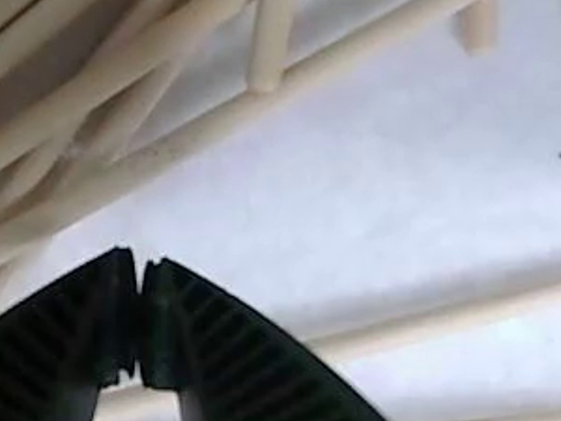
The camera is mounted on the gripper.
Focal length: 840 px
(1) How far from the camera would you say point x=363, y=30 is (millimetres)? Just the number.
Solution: 147
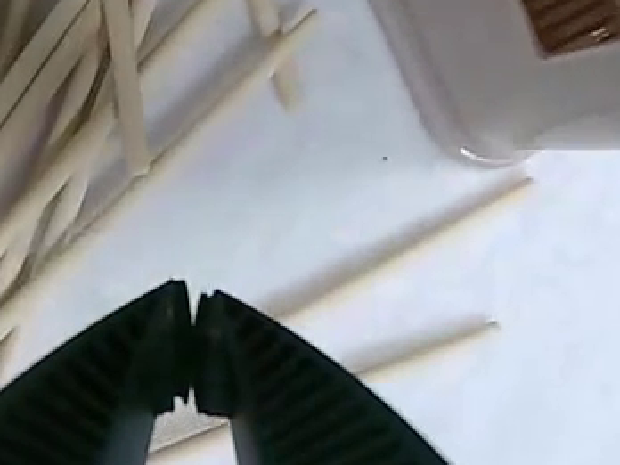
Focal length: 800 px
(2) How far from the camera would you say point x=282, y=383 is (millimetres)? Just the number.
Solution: 111
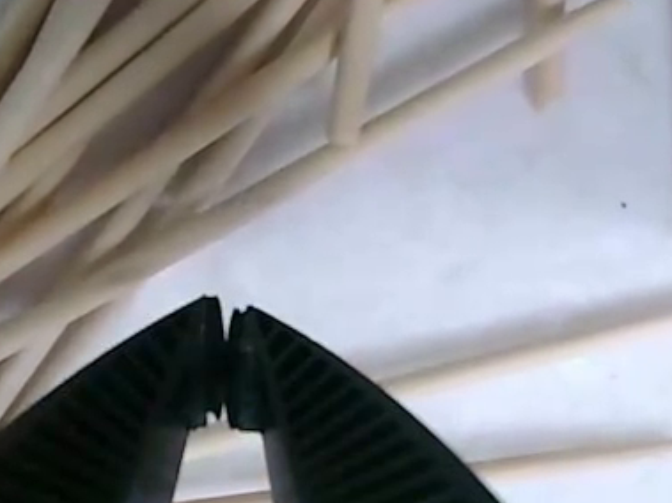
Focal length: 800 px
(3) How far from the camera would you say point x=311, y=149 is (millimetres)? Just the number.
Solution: 147
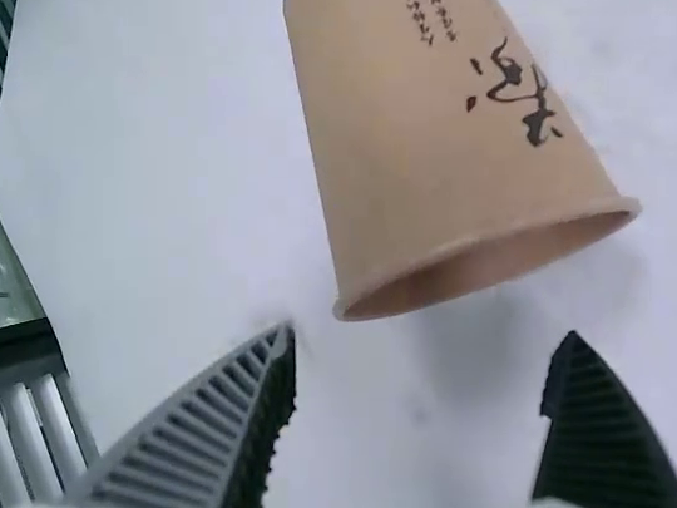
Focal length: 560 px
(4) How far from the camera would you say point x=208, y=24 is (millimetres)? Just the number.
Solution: 261
